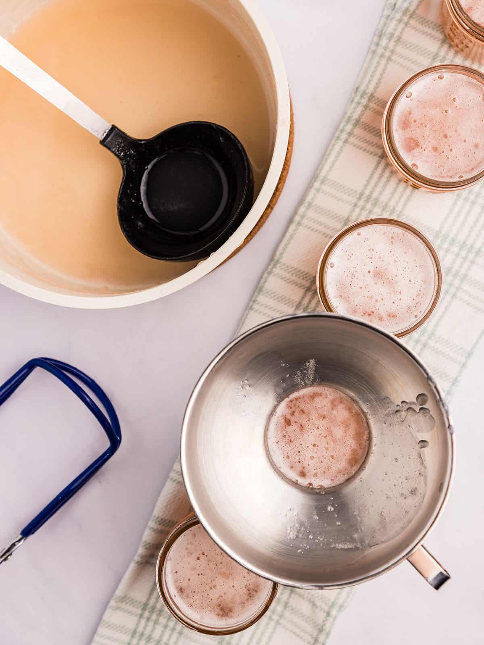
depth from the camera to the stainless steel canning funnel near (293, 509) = 44 cm
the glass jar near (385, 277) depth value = 45 cm
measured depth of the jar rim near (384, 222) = 45 cm
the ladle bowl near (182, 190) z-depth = 46 cm
